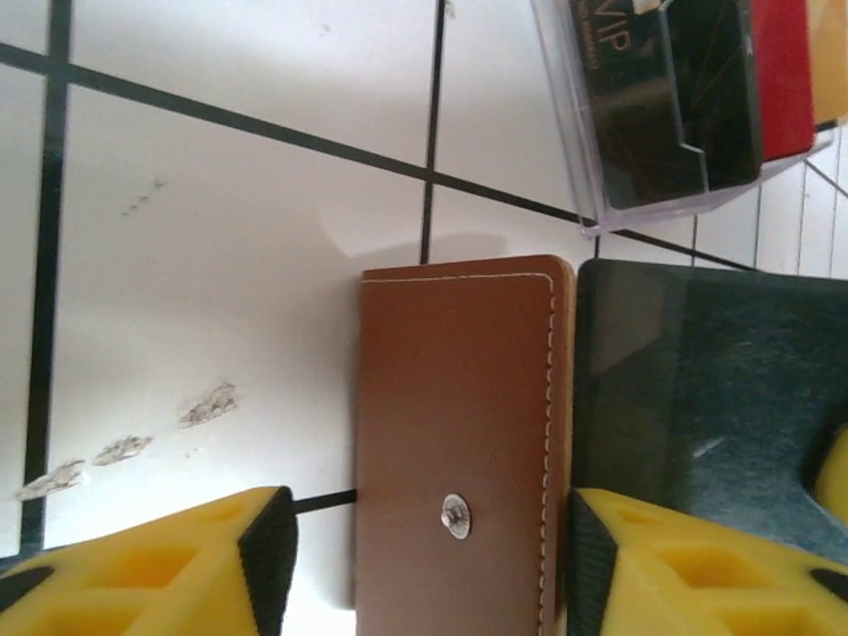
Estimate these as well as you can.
How far is the red card beyond where the jaws currently end, along the gripper axis? A rough figure will do. Answer: 0.16 m
which direction should the robot hand go, and how much, to face the red card straight on
A rough figure will do. Answer: right 0.14 m / up 0.08 m
